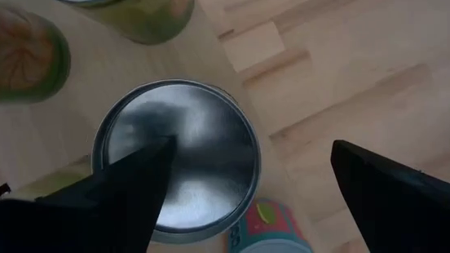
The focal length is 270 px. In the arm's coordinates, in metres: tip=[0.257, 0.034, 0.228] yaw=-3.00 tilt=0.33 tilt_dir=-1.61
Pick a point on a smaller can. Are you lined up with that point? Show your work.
Smaller can: at (266, 232)
Going straight down, the gripper lands at: (230, 118)
Offset right in the picture ≈ 0.013 m
Offset up in the picture ≈ -0.058 m
Picture right, in the arm's axes = (cos(yaw), sin(yaw)) = (cos(-3.00), sin(-3.00)) = (-0.990, -0.141)
Picture up, in the arm's axes = (-sin(yaw), cos(yaw)) = (0.141, -0.990)
Move = offset right * picture right + offset up * picture up = 0.013 * (-0.990, -0.141) + (-0.058) * (0.141, -0.990) = (-0.021, 0.056) m
Target = tip + move = (0.257, 0.034) + (-0.021, 0.056) = (0.236, 0.090) m
Length of the move = sqrt((-0.021)^2 + 0.056^2) = 0.060 m
Lined up (within 0.02 m)? 0.060 >= 0.02, so no
